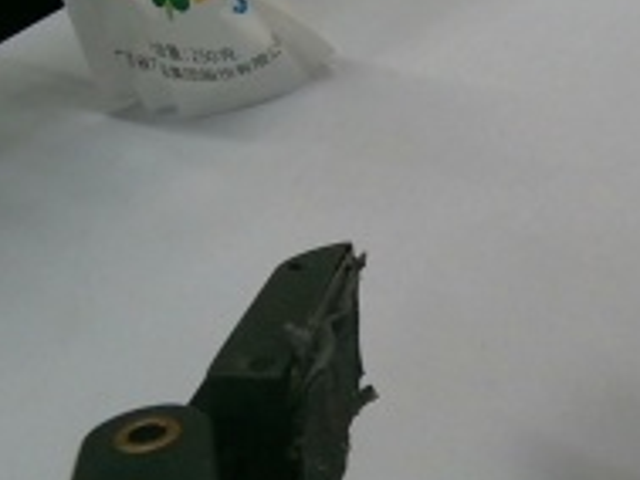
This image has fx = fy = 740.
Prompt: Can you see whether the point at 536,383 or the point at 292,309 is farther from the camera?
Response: point at 536,383

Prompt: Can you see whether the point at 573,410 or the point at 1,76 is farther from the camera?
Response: point at 1,76

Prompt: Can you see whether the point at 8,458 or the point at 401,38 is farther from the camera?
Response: point at 401,38

